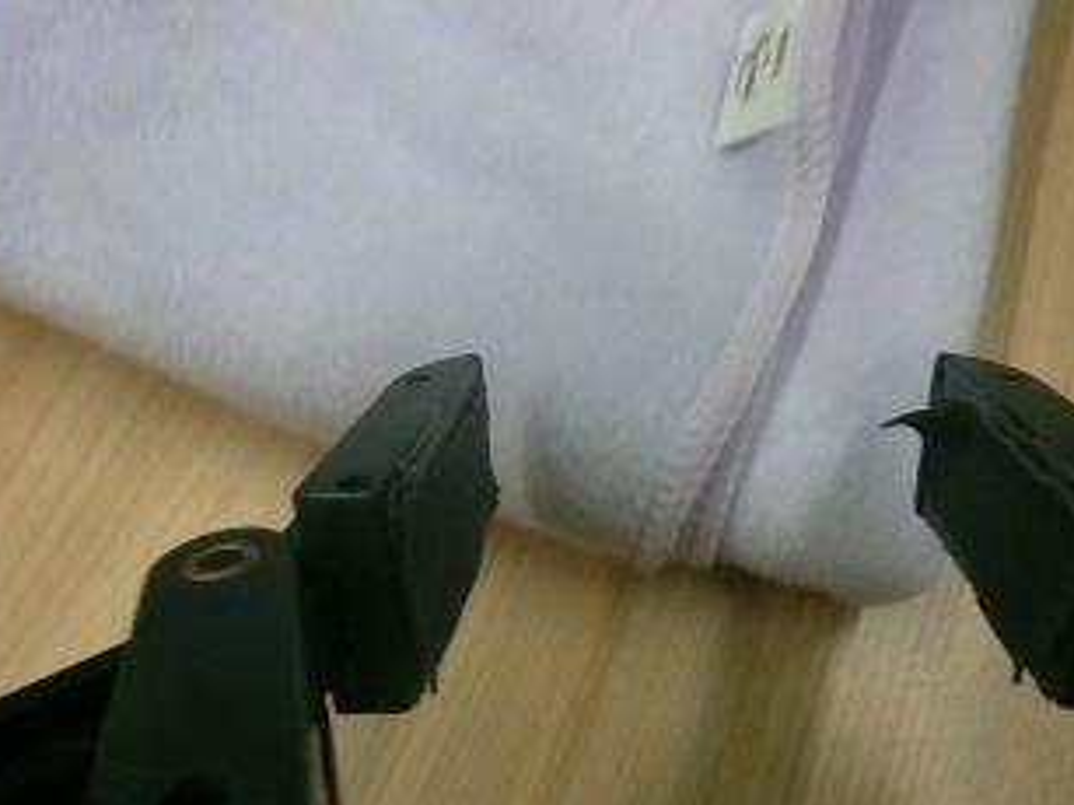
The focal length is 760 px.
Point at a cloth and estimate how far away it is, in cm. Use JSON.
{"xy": [491, 243], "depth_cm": 11.3}
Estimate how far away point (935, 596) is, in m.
0.135
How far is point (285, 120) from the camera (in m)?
0.120
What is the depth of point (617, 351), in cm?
10.4
